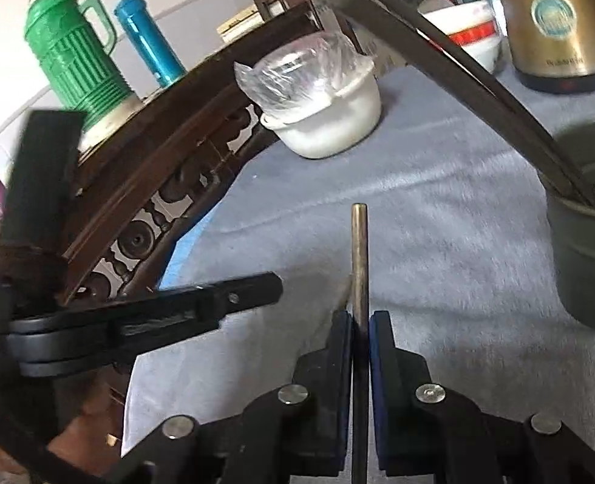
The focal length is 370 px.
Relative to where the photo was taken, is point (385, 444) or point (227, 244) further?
point (227, 244)

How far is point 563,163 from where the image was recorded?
147mm

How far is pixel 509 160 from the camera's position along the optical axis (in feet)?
1.022

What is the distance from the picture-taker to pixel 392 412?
2.97 inches

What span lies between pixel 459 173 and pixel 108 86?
0.597 meters

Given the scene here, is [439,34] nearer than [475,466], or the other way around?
[475,466]

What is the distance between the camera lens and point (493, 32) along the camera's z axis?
15.12 inches

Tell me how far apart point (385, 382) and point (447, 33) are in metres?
0.463

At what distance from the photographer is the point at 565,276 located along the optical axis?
0.559 feet

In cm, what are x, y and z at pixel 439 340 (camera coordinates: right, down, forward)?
(9.3, 6.7, 23.1)

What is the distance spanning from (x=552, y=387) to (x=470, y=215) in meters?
0.168

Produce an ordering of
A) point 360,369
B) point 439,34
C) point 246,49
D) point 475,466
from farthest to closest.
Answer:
point 246,49
point 439,34
point 360,369
point 475,466

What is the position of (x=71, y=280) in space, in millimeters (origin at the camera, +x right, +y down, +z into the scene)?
(-317, 56, 451)

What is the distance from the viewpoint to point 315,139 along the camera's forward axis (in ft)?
1.619

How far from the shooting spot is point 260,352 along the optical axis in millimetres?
320

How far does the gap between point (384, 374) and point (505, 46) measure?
1.934 feet

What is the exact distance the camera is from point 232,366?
327mm

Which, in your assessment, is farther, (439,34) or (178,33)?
(178,33)

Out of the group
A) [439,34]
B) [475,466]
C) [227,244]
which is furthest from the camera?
[227,244]

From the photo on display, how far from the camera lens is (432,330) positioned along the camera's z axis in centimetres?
24.0

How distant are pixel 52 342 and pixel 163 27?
6.647 feet

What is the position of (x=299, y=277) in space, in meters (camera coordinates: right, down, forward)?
(0.002, 0.035, 0.363)

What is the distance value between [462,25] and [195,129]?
458 mm
